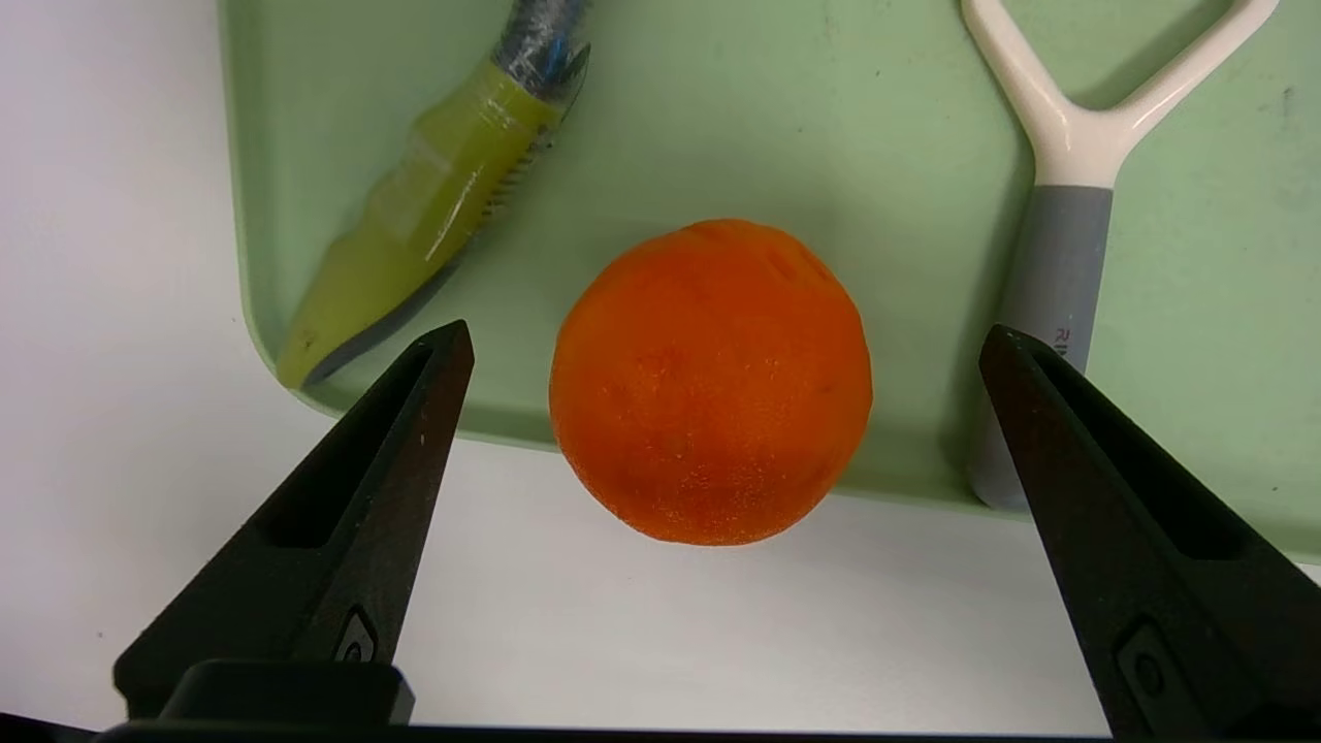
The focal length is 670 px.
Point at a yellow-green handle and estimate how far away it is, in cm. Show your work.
Pixel: (435, 218)
Endpoints: (364, 206), (451, 268)
Size in pixels = √((451 − 364)² + (268 − 206)²) = 107 px
Physical size ≈ 2.9 cm
Depth = focal length × physical size / size in pixels = 670 × 2.9 / 107 = 18.2 cm
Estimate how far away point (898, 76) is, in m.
0.174
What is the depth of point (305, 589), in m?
0.071
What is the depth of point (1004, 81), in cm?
16.8
